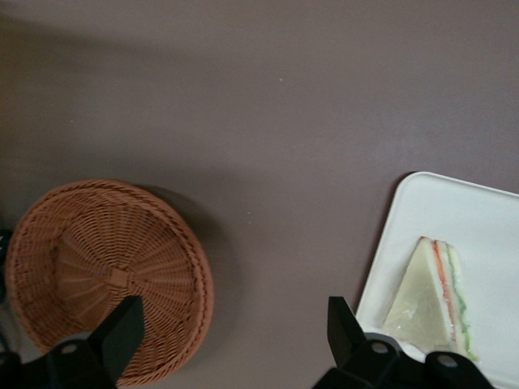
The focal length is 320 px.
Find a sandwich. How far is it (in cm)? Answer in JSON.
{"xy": [427, 316], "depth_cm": 40.9}
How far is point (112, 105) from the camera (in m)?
0.435
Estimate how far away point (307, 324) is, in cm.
46.0
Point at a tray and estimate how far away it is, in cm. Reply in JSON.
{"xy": [473, 216], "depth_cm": 41.4}
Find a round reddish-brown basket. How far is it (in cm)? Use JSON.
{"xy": [100, 242], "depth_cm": 44.9}
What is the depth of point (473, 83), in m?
0.391
